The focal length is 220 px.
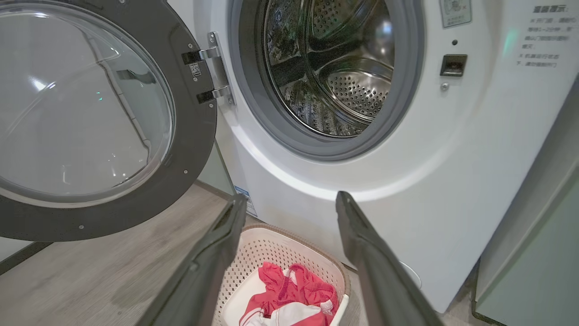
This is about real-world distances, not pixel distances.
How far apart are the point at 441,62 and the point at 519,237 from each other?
10.19 inches

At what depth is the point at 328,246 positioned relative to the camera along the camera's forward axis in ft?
1.793

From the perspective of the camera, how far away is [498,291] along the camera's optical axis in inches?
12.89

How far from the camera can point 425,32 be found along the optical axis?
0.765ft

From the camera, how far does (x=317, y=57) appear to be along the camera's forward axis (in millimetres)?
687

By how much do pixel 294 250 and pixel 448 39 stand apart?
0.459 metres

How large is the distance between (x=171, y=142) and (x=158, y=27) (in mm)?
198

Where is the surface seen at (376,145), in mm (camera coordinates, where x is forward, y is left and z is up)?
(347, -138, 30)

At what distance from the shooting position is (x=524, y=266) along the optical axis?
282mm

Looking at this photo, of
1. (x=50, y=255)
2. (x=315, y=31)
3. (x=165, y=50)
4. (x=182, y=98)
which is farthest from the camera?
(x=50, y=255)

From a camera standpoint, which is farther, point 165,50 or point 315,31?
point 315,31

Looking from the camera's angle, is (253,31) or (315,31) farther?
(315,31)

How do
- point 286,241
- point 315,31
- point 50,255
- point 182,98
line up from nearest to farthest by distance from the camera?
point 182,98, point 286,241, point 315,31, point 50,255

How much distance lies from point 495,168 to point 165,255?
2.711 feet

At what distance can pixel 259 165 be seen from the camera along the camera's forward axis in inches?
21.18

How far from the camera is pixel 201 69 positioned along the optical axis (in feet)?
1.417

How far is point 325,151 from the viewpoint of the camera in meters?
0.415

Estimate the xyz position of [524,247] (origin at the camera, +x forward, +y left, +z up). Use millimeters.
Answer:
(274, -307, -108)

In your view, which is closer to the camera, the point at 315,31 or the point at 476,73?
the point at 476,73

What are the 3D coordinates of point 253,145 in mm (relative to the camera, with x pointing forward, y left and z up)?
(536, 86, 46)

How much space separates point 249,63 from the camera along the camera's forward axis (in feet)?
1.440

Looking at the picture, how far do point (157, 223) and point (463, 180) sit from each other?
0.931 m

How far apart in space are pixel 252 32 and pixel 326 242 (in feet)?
1.600
